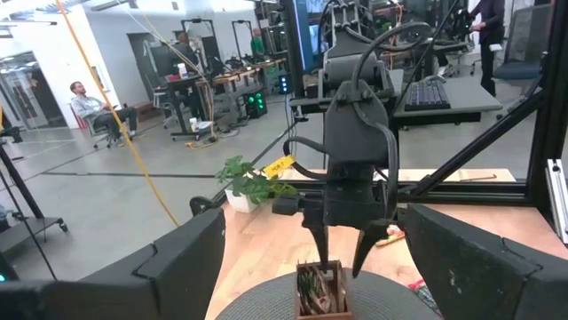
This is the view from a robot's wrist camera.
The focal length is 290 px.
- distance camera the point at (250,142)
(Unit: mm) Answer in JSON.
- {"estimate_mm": 4256}
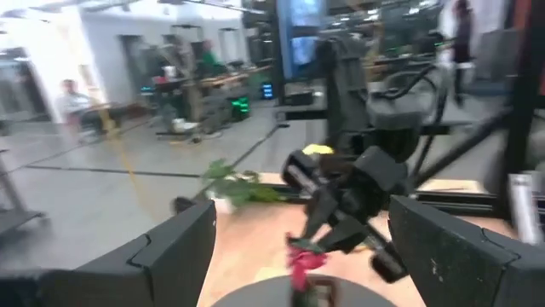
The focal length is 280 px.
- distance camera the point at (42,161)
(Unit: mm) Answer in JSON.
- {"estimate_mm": 4499}
